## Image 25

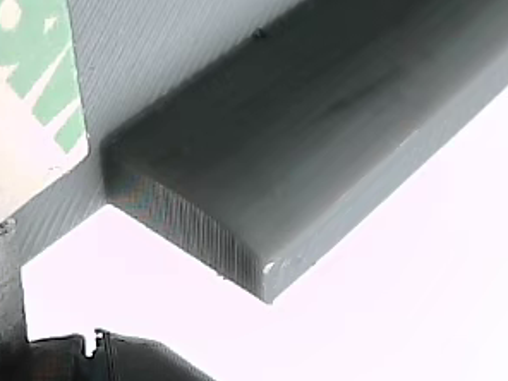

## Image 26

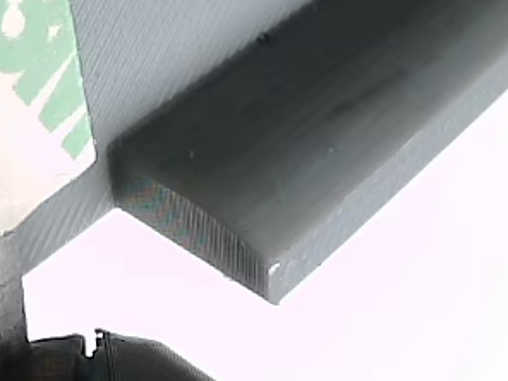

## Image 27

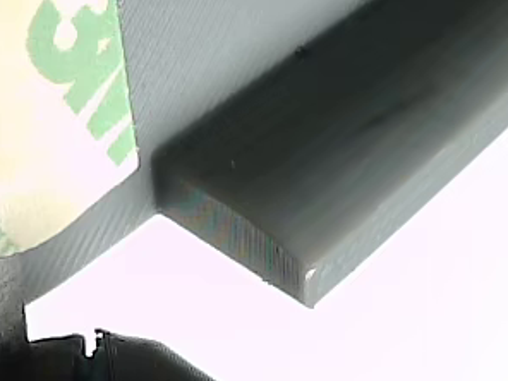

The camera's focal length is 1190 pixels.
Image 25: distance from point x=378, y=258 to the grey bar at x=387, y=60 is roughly 0.210 meters
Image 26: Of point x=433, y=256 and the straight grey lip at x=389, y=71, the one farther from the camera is point x=433, y=256.
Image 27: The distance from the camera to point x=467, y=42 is 0.139 meters.
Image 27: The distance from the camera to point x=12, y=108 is 0.104 meters.
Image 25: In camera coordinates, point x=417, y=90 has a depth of 0.126 meters.
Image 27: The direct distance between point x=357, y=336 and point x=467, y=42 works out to 0.203 meters.
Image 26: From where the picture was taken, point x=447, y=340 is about 0.414 meters away.
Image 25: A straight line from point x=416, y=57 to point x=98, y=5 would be 0.039 meters long.
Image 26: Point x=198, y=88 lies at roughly 0.125 meters from the camera.
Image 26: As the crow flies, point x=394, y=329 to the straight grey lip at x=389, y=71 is 0.245 meters.
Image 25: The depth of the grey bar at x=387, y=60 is 0.128 meters.
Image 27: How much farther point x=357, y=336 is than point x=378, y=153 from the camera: 0.208 meters.
